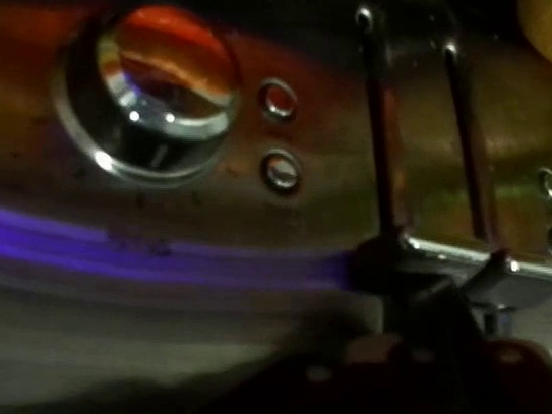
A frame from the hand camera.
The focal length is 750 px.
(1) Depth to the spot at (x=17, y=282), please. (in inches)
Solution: around 5.3 inches
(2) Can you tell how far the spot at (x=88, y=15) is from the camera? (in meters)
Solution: around 0.156 meters
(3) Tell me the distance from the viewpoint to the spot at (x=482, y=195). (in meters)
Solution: around 0.205 meters
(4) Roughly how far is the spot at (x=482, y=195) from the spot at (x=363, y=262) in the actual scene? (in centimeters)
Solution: around 5.7 centimeters
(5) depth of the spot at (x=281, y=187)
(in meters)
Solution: around 0.167 meters
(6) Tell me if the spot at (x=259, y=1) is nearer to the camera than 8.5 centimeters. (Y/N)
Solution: N
